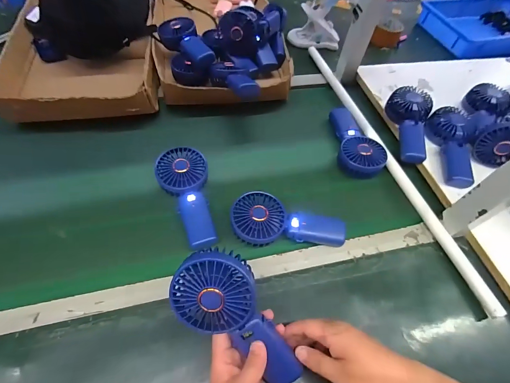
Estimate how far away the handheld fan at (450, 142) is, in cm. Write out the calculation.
Edge pixels: (445, 106), (453, 187)
Actual span ≈ 15.8 cm
Apparent span = √((453 - 445)² + (187 - 106)²) = 81 px
Focal length ≈ 290 px
Distance from the camera = focal length · actual span / apparent span = 290 · 15.8 / 81 = 56.6 cm
